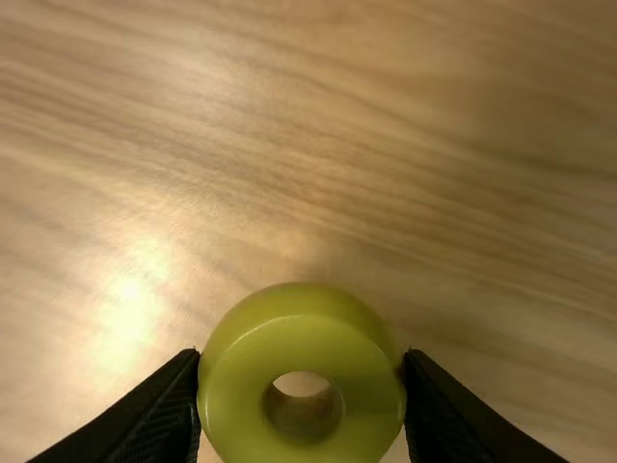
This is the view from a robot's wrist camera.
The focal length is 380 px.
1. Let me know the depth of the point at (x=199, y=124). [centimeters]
13.8 cm
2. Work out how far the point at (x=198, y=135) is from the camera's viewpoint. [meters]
0.138 m
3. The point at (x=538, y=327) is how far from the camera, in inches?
5.6 in
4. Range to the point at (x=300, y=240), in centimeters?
14.1 cm
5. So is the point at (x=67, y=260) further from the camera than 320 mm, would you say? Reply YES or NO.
NO
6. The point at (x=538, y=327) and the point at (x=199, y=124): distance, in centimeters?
15.0 cm
